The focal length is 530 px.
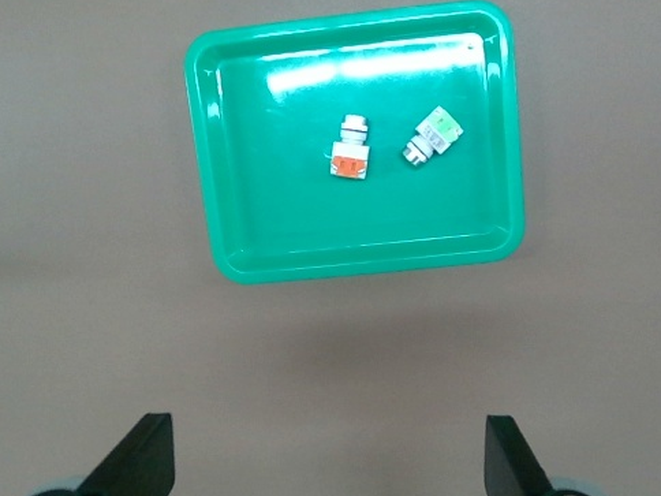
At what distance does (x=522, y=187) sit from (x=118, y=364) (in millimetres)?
504

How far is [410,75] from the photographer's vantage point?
545 mm

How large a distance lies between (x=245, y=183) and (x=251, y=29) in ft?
0.528

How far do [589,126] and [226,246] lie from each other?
0.407 m

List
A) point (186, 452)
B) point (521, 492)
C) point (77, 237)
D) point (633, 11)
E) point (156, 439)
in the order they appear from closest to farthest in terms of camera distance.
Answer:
point (521, 492) < point (156, 439) < point (633, 11) < point (77, 237) < point (186, 452)

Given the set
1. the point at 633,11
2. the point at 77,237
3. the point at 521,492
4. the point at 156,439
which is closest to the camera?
the point at 521,492

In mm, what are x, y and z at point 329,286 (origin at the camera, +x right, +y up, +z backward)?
(0, -43, -601)

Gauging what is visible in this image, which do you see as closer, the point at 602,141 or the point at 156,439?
the point at 156,439

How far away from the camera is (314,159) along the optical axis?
1.884ft

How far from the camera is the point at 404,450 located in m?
0.632

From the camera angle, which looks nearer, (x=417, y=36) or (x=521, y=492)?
(x=521, y=492)

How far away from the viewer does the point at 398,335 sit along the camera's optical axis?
0.604m

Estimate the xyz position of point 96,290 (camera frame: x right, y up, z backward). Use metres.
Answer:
(-0.270, -0.048, -0.631)

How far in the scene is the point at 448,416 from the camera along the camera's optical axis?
0.618 meters

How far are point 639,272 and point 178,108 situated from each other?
53.6 cm

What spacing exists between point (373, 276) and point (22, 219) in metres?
0.405

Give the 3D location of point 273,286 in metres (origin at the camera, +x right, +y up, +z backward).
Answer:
(-0.063, -0.043, -0.608)

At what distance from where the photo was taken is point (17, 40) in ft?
1.907

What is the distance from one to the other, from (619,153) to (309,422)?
46.2 cm

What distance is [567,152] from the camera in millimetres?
544

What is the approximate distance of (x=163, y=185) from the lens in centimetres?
59.7

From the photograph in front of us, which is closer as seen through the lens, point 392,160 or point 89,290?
point 392,160

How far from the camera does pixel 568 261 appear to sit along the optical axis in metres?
0.567
